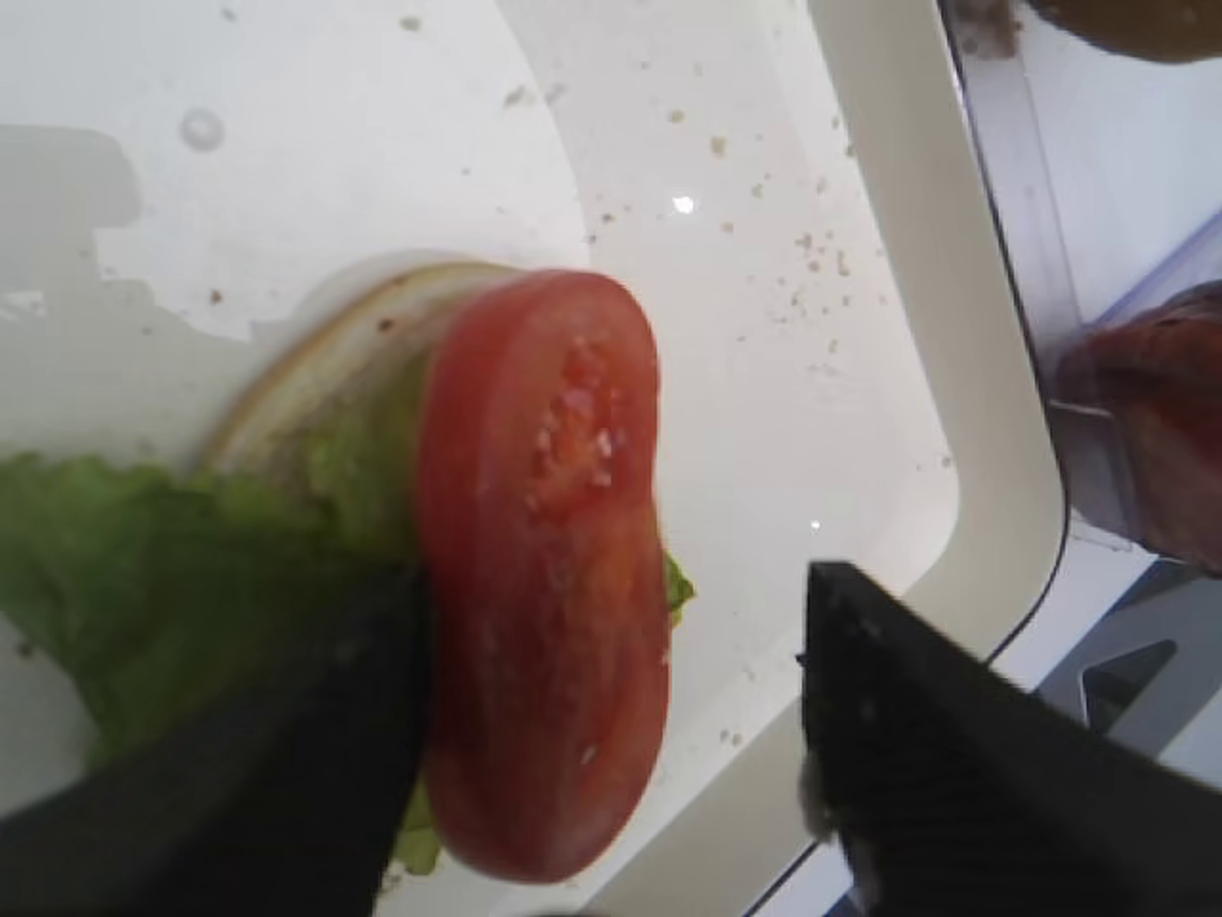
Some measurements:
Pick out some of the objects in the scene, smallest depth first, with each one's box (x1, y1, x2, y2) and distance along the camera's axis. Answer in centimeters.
- red tomato slice: [414, 271, 670, 883]; 12.3 cm
- green lettuce leaf: [0, 365, 441, 875]; 13.0 cm
- white tray: [0, 0, 1062, 915]; 13.9 cm
- round bread slice: [202, 262, 517, 489]; 14.3 cm
- clear plastic container: [943, 0, 1222, 548]; 25.1 cm

